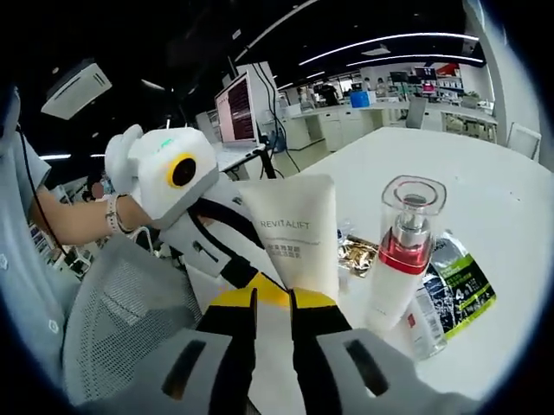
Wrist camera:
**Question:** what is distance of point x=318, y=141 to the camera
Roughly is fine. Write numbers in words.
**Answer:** three hundred seventy-eight centimetres

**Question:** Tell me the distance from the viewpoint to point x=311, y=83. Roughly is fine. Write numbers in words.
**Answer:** four hundred fifty-nine centimetres

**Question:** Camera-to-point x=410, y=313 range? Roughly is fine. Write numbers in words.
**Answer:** thirteen centimetres

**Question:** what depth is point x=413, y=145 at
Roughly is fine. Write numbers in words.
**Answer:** fifty-two centimetres

